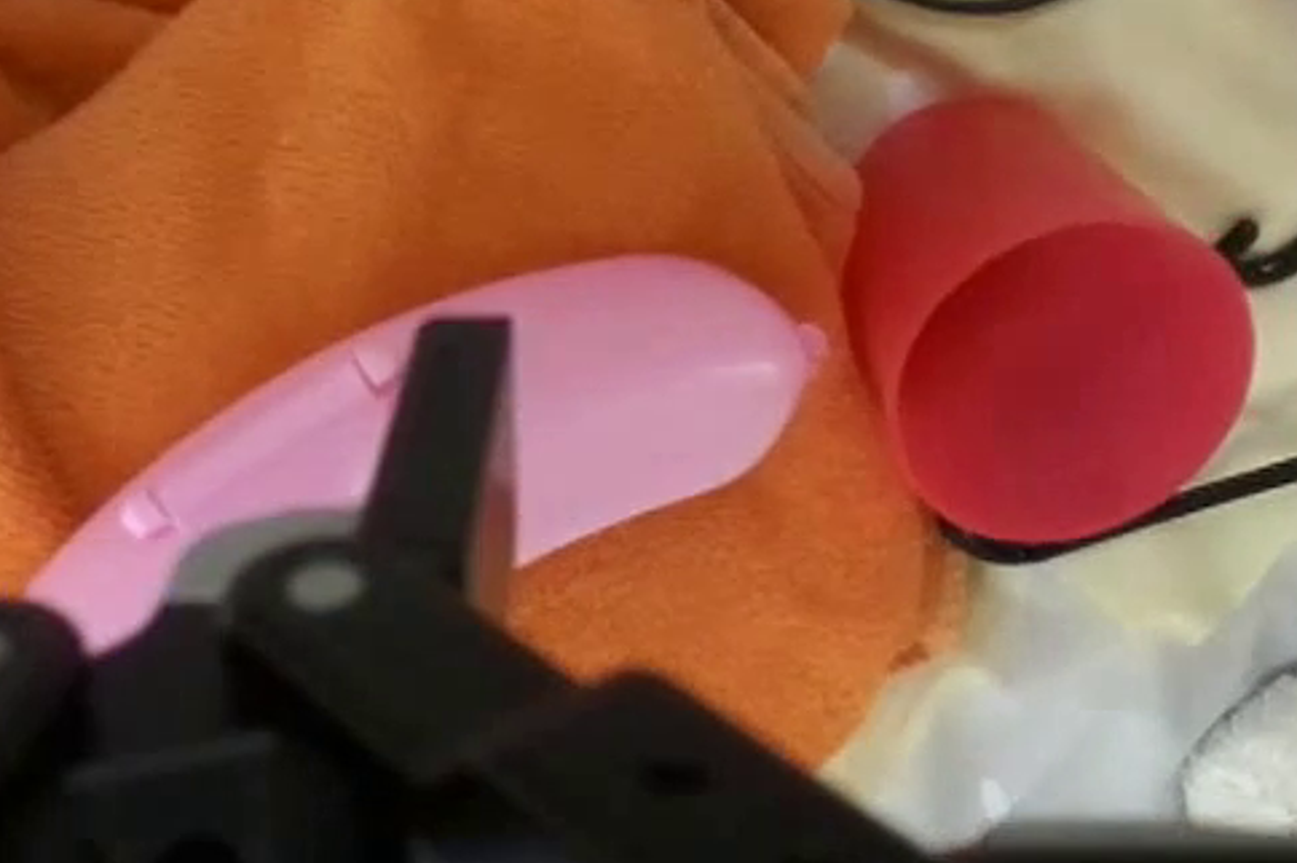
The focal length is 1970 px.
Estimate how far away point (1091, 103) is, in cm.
45.4
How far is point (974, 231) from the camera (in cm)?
38.9
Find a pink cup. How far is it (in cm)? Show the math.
Location: (1049, 312)
Opposite edges: (864, 212), (1190, 474)
Size in the image = √((1190 - 864)² + (474 - 212)²) = 418 px
Actual size ≈ 8.6 cm
Distance from the camera = focal length · actual size / size in the image = 1970 · 8.6 / 418 = 40.5 cm
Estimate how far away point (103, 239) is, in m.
0.367
